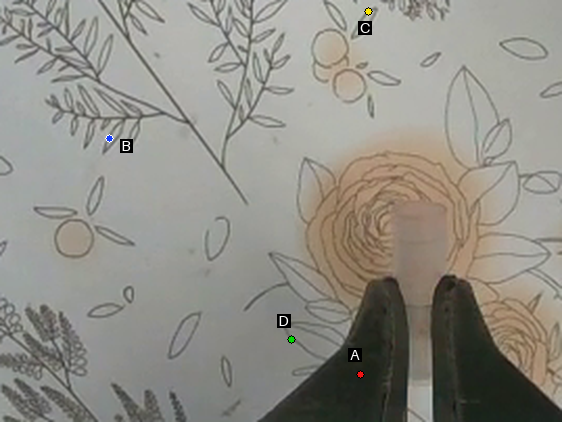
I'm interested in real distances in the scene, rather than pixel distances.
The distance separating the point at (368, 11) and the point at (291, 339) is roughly 8.4 centimeters.
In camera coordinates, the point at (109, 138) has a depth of 20.9 centimeters.
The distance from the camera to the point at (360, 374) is 9.8 centimeters.
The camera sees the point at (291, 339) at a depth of 20.7 centimeters.
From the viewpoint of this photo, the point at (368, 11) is 20.5 centimeters away.
